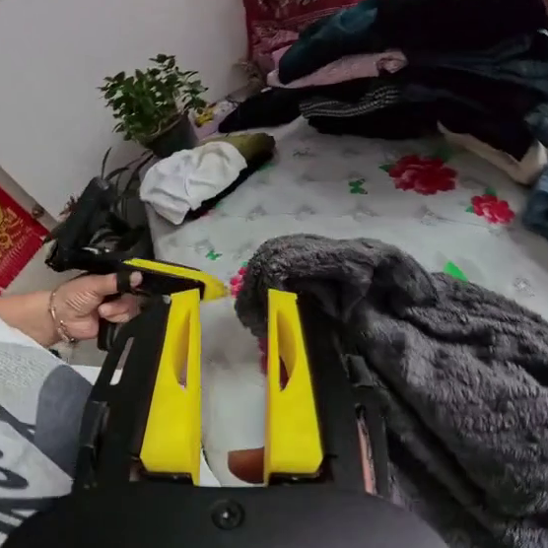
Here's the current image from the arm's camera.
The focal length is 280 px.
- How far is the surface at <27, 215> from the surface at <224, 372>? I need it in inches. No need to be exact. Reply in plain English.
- The surface at <224, 372> lies at a distance from the surface at <27, 215> of about 71 inches.
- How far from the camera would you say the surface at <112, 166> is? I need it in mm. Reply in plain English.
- The camera sees the surface at <112, 166> at a depth of 1245 millimetres.
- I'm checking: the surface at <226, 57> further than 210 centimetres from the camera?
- nope
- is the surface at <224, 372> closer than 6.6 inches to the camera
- nope
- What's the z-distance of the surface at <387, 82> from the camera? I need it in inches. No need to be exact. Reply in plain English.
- The surface at <387, 82> lies at roughly 21 inches from the camera.
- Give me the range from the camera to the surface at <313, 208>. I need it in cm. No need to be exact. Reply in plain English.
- In this image, the depth of the surface at <313, 208> is roughly 59 centimetres.
